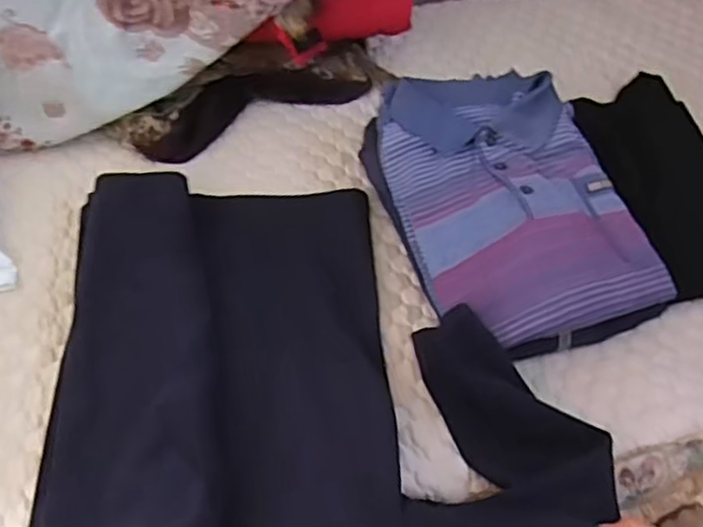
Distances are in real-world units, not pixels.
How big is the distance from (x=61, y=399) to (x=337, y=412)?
0.250m

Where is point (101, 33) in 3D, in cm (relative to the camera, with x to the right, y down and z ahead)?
(-26.8, -24.7, 73.0)

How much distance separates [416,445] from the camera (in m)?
0.621

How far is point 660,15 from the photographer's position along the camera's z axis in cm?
105.6

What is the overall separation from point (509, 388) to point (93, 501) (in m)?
0.361

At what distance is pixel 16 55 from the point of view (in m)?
0.732

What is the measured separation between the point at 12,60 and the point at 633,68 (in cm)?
80.3

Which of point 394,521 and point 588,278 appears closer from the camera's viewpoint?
point 394,521

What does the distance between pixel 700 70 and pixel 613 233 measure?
1.476ft

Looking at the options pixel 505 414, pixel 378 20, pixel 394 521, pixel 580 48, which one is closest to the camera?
pixel 394 521

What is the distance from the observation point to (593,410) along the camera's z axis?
64.6cm

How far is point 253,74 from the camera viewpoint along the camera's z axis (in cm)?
83.4

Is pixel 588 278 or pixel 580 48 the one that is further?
pixel 580 48

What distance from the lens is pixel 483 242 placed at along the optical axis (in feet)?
2.206

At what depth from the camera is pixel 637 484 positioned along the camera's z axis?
622mm

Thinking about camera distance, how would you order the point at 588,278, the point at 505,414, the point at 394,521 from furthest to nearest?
the point at 588,278
the point at 505,414
the point at 394,521

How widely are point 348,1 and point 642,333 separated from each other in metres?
0.511

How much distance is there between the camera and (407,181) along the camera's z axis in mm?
721

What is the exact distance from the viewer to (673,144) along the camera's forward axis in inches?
33.57

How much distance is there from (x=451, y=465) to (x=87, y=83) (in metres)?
0.559

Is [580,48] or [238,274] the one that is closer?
[238,274]

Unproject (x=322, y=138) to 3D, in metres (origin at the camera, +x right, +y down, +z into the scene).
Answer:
(-0.036, -0.156, 0.849)

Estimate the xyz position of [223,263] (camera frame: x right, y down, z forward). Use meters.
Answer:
(-0.131, 0.000, 0.695)
